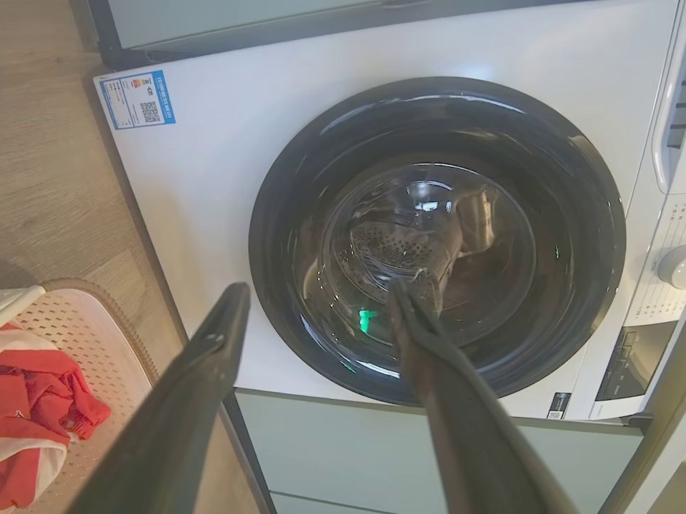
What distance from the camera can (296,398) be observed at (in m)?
0.72

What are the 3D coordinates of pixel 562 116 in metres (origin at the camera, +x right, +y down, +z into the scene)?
(0.220, -0.141, 0.351)

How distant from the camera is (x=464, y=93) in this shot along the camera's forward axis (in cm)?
35.7

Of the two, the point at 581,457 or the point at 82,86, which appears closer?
the point at 82,86

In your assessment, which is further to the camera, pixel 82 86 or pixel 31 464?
pixel 82 86

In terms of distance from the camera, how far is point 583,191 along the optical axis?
38.4 cm

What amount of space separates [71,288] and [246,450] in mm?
714

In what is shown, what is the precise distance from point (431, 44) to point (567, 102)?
6.14 inches

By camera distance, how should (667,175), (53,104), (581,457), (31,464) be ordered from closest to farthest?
(31,464), (667,175), (53,104), (581,457)

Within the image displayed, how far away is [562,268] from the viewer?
44.8cm

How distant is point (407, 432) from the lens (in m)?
0.70

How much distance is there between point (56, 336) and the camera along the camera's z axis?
388 mm

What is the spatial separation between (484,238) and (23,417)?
0.57 meters

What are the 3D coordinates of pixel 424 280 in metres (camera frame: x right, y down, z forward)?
(0.119, 0.034, 0.524)

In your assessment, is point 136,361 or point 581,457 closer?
point 136,361

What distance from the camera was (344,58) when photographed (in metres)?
0.39

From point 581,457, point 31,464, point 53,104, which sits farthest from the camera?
point 581,457

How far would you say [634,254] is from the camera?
1.427 ft

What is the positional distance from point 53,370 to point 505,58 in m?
0.61

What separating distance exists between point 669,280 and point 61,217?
793 mm

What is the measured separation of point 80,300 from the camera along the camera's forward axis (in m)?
0.35

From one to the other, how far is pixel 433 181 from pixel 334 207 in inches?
5.22

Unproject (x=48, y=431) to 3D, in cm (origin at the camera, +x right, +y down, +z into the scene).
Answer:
(-30.5, 18.2, 34.2)
